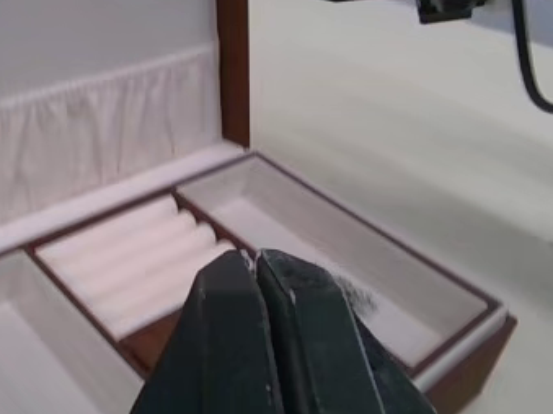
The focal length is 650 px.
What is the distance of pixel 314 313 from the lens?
74 millimetres

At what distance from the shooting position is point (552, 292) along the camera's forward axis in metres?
0.424

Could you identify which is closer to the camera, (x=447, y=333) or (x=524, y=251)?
(x=447, y=333)

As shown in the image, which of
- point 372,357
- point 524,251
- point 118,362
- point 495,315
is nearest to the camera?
point 372,357

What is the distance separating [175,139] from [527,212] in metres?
0.271

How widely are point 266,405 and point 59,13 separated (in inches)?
10.13

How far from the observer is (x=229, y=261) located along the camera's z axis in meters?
0.086

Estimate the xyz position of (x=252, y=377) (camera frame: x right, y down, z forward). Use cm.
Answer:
(-0.3, 1.7, 6.5)

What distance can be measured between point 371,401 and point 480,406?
306mm

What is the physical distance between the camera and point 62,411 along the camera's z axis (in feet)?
0.799

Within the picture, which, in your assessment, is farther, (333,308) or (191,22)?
(191,22)

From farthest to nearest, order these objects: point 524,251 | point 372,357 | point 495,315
point 524,251 → point 495,315 → point 372,357

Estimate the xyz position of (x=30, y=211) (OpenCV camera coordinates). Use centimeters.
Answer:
(-11.8, 0.2, 29.8)

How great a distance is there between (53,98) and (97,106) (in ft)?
0.082

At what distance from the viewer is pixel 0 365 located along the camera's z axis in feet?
0.834

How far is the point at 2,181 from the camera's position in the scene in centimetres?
28.2

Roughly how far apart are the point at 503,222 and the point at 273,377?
0.433 meters

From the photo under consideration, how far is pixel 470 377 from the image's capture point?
0.301 m

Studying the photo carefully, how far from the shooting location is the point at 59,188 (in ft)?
1.007

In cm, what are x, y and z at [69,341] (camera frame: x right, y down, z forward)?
(-8.5, 5.5, 25.7)

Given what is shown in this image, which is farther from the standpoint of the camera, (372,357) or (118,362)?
(118,362)

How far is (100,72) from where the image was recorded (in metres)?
0.305

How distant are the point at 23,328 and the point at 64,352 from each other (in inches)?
1.03
